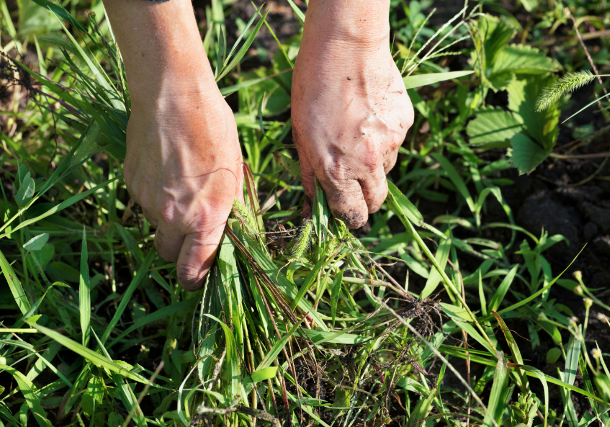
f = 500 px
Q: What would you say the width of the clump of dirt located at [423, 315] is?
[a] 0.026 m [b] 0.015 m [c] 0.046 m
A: [a]
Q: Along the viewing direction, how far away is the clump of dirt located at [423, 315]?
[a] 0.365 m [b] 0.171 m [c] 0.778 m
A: [a]
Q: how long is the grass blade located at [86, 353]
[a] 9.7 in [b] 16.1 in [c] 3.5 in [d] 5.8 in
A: [c]
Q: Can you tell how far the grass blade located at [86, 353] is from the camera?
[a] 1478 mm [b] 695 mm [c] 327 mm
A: [c]
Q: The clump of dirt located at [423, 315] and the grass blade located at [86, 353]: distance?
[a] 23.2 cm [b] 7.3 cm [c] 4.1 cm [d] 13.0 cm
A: [a]
